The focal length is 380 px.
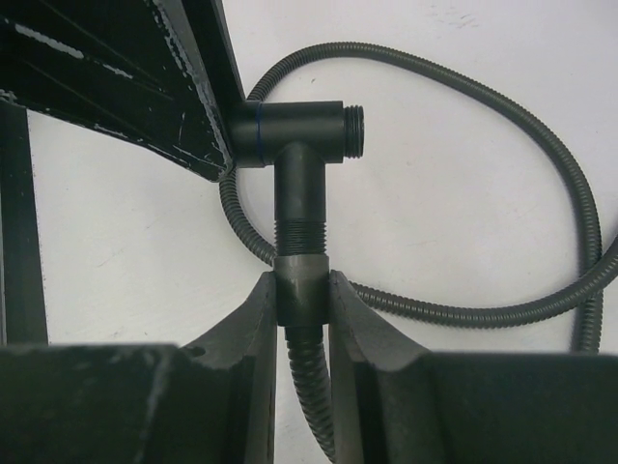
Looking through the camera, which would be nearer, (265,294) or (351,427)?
(351,427)

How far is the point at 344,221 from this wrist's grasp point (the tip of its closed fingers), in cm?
15.5

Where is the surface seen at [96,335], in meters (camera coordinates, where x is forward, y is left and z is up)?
(0.258, 0.148, -0.068)

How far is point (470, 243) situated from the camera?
28.7cm

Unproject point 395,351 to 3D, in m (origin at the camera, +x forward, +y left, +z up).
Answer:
(0.074, -0.017, -0.022)

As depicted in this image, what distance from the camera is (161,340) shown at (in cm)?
25.6

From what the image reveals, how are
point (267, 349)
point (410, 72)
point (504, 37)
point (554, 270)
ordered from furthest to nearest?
point (504, 37) > point (410, 72) > point (554, 270) > point (267, 349)

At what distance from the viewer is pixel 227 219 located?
0.988 feet

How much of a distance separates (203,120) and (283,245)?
0.166 ft

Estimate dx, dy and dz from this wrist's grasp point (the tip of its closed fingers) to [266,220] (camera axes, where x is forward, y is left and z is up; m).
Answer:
(0.151, 0.033, 0.031)

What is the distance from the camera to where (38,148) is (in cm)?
34.4

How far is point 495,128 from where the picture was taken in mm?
346

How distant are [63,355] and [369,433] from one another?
0.160 feet

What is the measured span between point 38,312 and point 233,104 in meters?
0.230

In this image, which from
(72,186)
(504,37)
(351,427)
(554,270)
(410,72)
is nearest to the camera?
(351,427)

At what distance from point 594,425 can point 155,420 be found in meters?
0.040

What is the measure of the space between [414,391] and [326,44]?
0.410 meters

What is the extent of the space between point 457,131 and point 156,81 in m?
0.298

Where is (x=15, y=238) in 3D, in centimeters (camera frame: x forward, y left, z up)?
(29.7, 23.4, -0.1)

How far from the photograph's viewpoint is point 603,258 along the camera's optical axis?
264 millimetres

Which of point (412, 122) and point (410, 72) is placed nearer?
point (412, 122)

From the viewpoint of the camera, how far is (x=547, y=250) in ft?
0.929

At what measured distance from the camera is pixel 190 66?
0.110 metres

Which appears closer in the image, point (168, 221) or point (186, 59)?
point (186, 59)

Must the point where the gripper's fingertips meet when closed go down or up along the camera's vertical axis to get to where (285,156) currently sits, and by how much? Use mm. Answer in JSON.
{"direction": "up", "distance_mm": 47}

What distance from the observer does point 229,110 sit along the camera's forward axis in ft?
0.465

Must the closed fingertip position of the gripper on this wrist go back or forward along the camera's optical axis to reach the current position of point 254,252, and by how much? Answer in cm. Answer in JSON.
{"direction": "forward", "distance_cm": 13.0}
